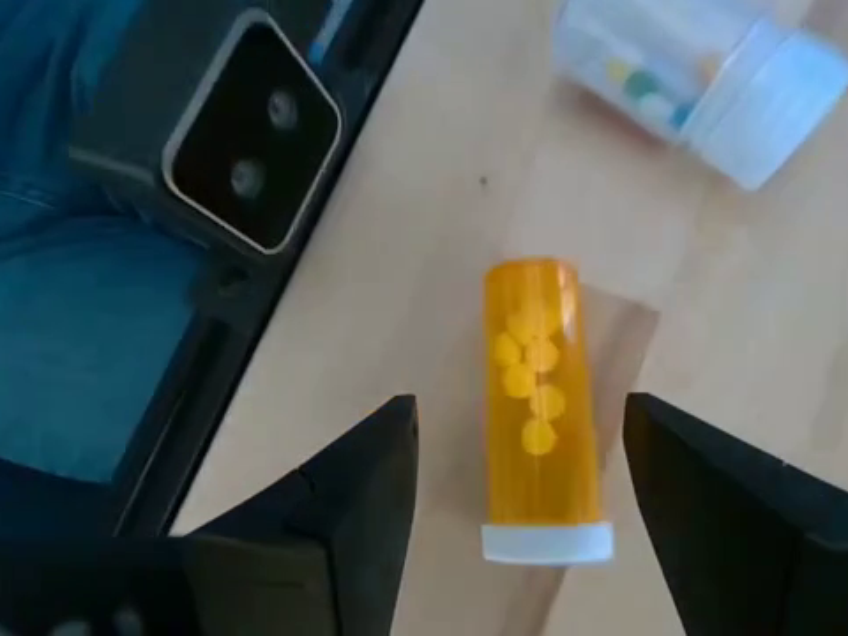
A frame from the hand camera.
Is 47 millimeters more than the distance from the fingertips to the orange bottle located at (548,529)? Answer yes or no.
Yes
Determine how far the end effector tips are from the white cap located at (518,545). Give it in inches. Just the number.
1.0
